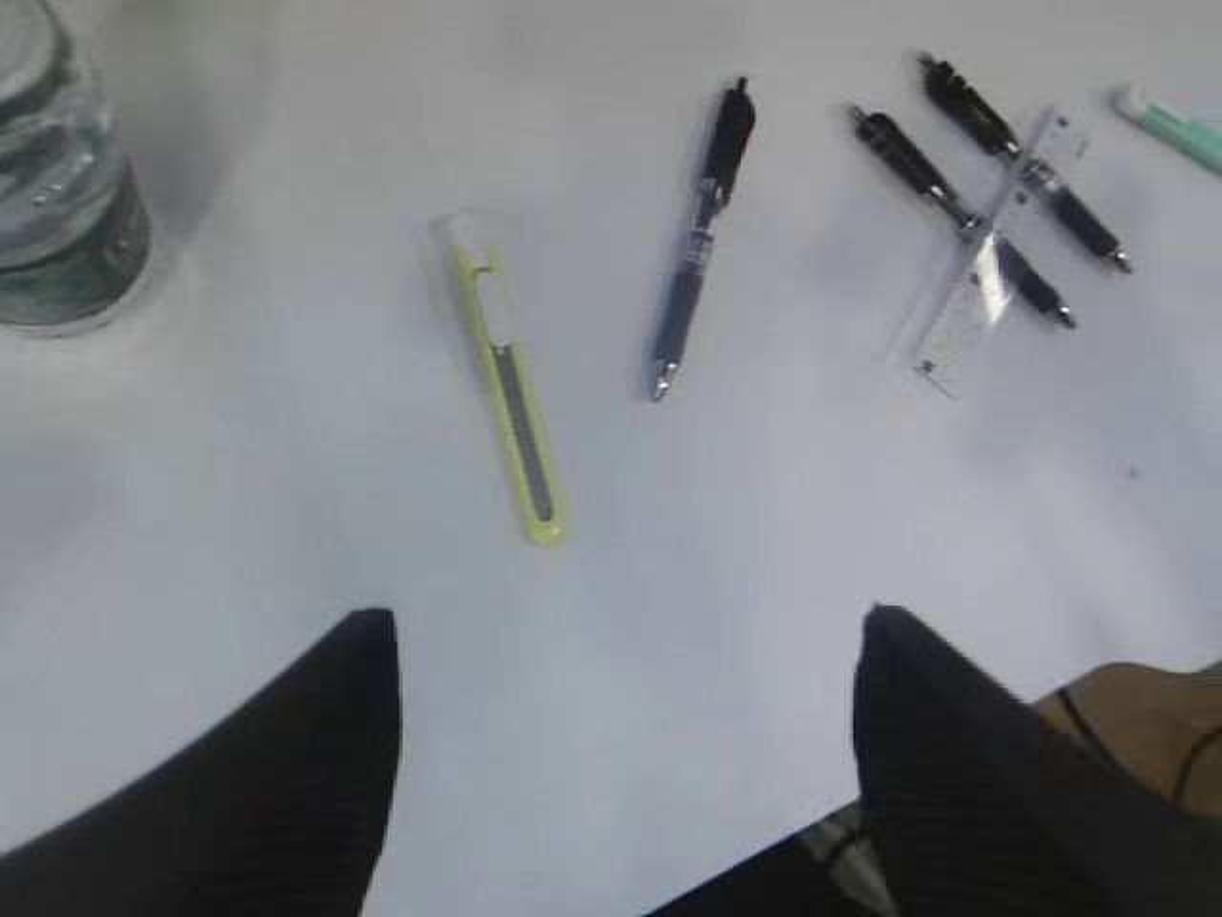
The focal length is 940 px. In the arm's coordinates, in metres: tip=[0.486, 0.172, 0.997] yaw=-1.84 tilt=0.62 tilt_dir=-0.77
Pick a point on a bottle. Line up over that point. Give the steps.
Bottle: at (73, 220)
Going straight down, the gripper lands at: (411, 618)
Offset right in the picture ≈ -0.097 m
Offset up in the picture ≈ 0.100 m
Picture right, in the arm's axes = (cos(yaw), sin(yaw)) = (cos(-1.84), sin(-1.84)) = (-0.266, -0.964)
Picture up, in the arm's axes = (-sin(yaw), cos(yaw)) = (0.964, -0.266)
Move = offset right · picture right + offset up · picture up = -0.097 · (-0.266, -0.964) + 0.100 · (0.964, -0.266) = (0.122, 0.067) m
Goal = tip + move = (0.486, 0.172) + (0.122, 0.067) = (0.608, 0.239) m
Length of the move = √(0.122² + 0.067²) = 0.139 m
Lined up before moving (within 0.02 m)? 0.139 ≥ 0.02, so no
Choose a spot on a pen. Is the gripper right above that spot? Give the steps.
Pen: at (736, 115)
Going straight down, the gripper lands at: (411, 618)
Offset right in the picture ≈ 0.124 m
Offset up in the picture ≈ 0.208 m
Picture right, in the arm's axes = (cos(yaw), sin(yaw)) = (cos(-1.84), sin(-1.84)) = (-0.266, -0.964)
Picture up, in the arm's axes = (-sin(yaw), cos(yaw)) = (0.964, -0.266)
Move = offset right · picture right + offset up · picture up = 0.124 · (-0.266, -0.964) + 0.208 · (0.964, -0.266) = (0.168, -0.175) m
Goal = tip + move = (0.486, 0.172) + (0.168, -0.175) = (0.654, -0.003) m
Length of the move = √(0.168² + (-0.175)²) = 0.243 m
Lined up (within 0.02 m)? 0.243 ≥ 0.02, so no
